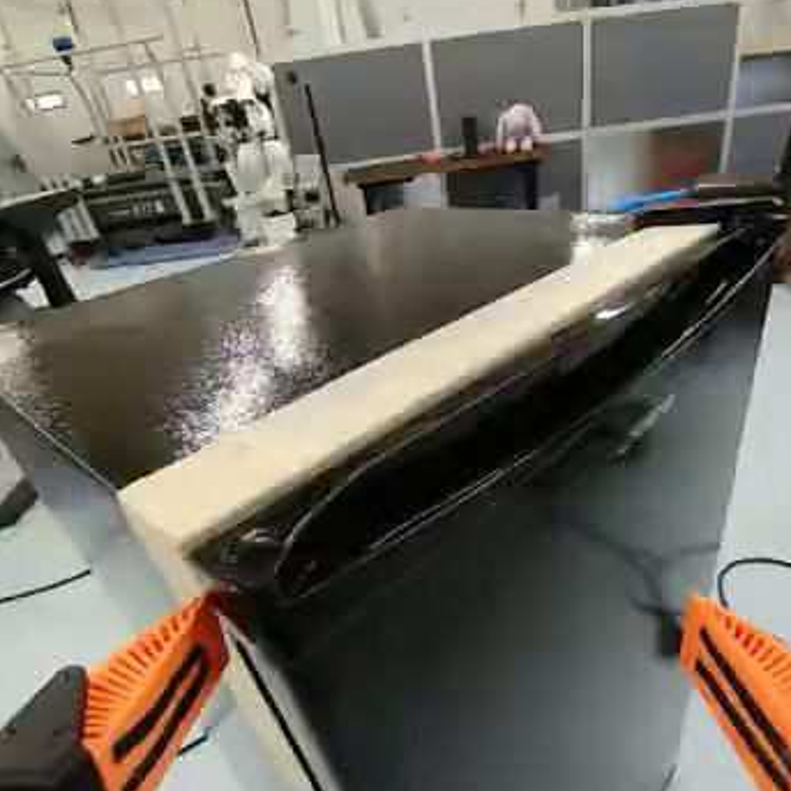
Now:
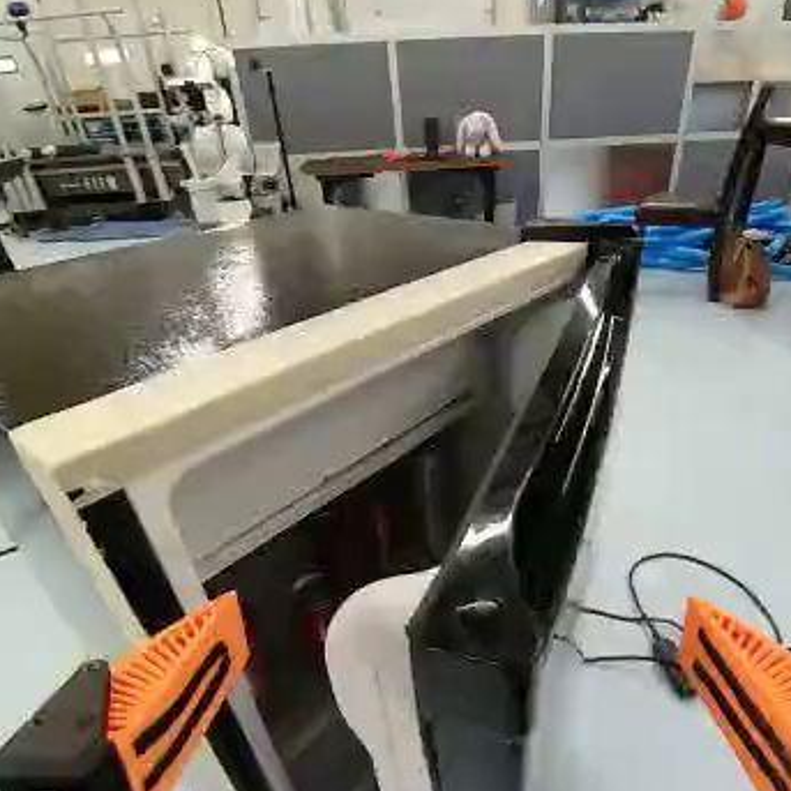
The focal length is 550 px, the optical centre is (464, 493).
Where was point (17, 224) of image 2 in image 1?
[73, 253]
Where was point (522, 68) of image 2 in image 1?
[560, 56]
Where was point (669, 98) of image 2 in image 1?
[716, 73]
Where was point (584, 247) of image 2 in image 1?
[717, 229]
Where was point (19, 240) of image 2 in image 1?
[76, 269]
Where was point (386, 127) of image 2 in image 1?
[423, 130]
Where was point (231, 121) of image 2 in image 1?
[272, 136]
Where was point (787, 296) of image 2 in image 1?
out of view
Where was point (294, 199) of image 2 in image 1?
[335, 209]
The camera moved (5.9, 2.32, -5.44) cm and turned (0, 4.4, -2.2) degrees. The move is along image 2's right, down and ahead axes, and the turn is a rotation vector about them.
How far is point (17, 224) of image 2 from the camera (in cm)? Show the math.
In image 1: (73, 253)
Lens distortion: too large to triangulate
Depth by eye ~ 477.8 cm
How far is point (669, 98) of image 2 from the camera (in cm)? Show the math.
In image 1: (716, 73)
Lens distortion: too large to triangulate
Depth by eye ~ 321.8 cm
